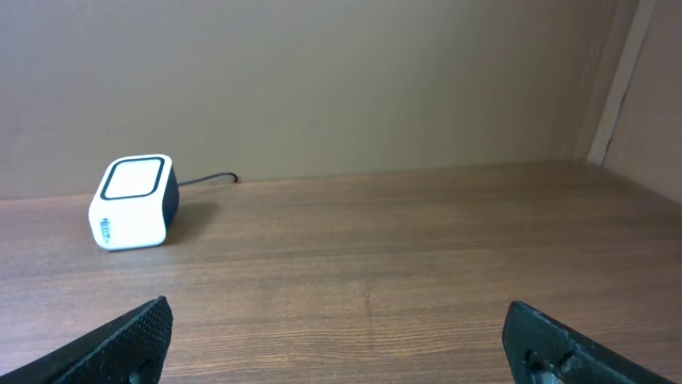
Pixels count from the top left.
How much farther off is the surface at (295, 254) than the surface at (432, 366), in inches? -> 5.7
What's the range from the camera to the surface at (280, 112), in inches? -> 22.7
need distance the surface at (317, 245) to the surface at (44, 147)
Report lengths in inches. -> 19.8
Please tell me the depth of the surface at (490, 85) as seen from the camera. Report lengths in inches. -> 23.0
